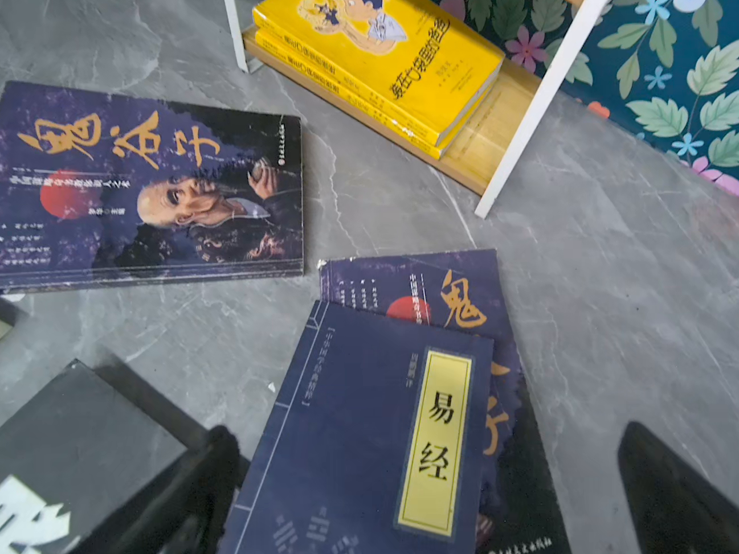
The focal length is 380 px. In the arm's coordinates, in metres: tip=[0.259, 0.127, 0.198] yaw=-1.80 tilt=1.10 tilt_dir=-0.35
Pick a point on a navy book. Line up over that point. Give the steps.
Navy book: at (359, 493)
Going straight down, the gripper lands at: (357, 483)
Offset right in the picture: about 0.002 m
Offset up in the picture: about -0.005 m
Picture right, in the arm's axes = (cos(yaw), sin(yaw)) = (cos(-1.80), sin(-1.80)) = (-0.227, -0.974)
Picture up, in the arm's axes = (-sin(yaw), cos(yaw)) = (0.974, -0.227)
Move = offset right * picture right + offset up * picture up = 0.002 * (-0.227, -0.974) + (-0.005) * (0.974, -0.227) = (-0.005, -0.001) m
New position = tip + move = (0.259, 0.127) + (-0.005, -0.001) = (0.254, 0.126) m
Length of the move = sqrt((-0.005)^2 + (-0.001)^2) = 0.005 m
Already lined up (within 0.02 m)? 0.005 < 0.02, so yes
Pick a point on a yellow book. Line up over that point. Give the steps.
Yellow book: at (374, 35)
Going straight down, the gripper lands at: (357, 483)
Offset right in the picture: about -0.020 m (measured in the arm's xy plane; from this camera angle, the point appears right of the landing spot)
Offset up in the picture: about 0.350 m
Picture right, in the arm's axes = (cos(yaw), sin(yaw)) = (cos(-1.80), sin(-1.80)) = (-0.227, -0.974)
Picture up, in the arm's axes = (-sin(yaw), cos(yaw)) = (0.974, -0.227)
Move = offset right * picture right + offset up * picture up = -0.020 * (-0.227, -0.974) + 0.350 * (0.974, -0.227) = (0.345, -0.060) m
New position = tip + move = (0.259, 0.127) + (0.345, -0.060) = (0.604, 0.067) m
Length of the move = sqrt(0.345^2 + (-0.060)^2) = 0.350 m
Already lined up (within 0.02 m)? 0.350 >= 0.02, so no
